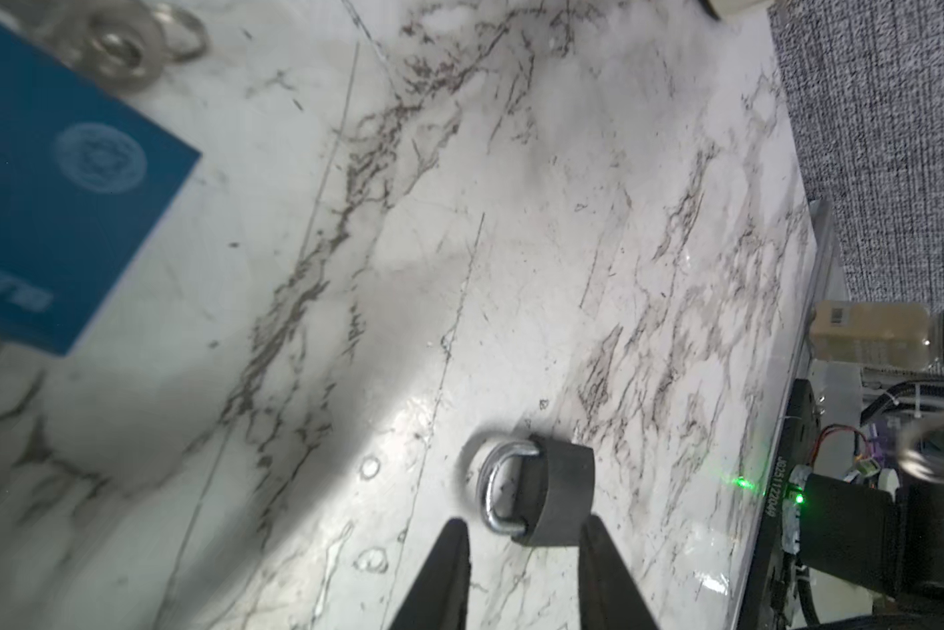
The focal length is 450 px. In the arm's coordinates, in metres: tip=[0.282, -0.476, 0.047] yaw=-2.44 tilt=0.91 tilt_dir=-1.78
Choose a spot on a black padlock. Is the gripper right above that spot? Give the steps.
Black padlock: at (558, 466)
Where the gripper would land: (410, 490)
Error right in the image ≈ 0.049 m
Error up in the image ≈ -0.003 m
Image right, in the arm's axes = (cos(yaw), sin(yaw)) = (cos(-2.44), sin(-2.44)) = (-0.764, -0.645)
Image up, in the arm's axes = (-sin(yaw), cos(yaw)) = (0.645, -0.764)
Move = error right × image right + error up × image up = 0.049 × (-0.764, -0.645) + (-0.003) × (0.645, -0.764) = (-0.039, -0.029) m
Target = tip + move = (0.282, -0.476) + (-0.039, -0.029) = (0.243, -0.505) m
Distance to move = √((-0.039)² + (-0.029)²) = 0.049 m
Lined up (within 0.02 m)? 0.049 ≥ 0.02, so no
